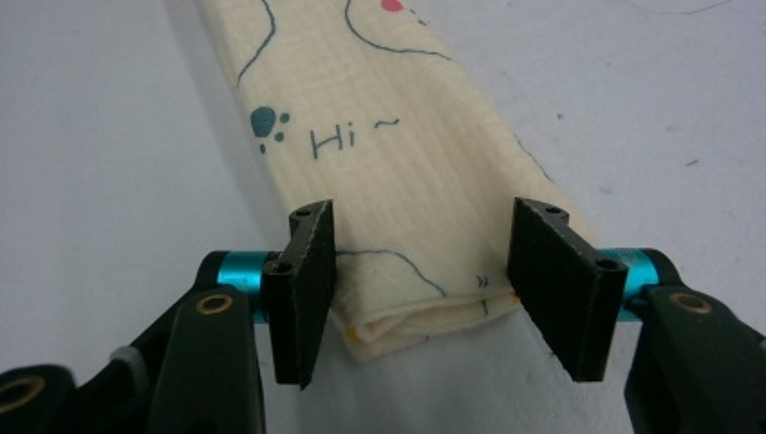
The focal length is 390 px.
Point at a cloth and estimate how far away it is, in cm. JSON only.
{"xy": [382, 136], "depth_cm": 11.6}
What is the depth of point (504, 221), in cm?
10.0
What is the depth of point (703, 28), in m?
0.160
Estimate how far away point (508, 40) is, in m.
0.160
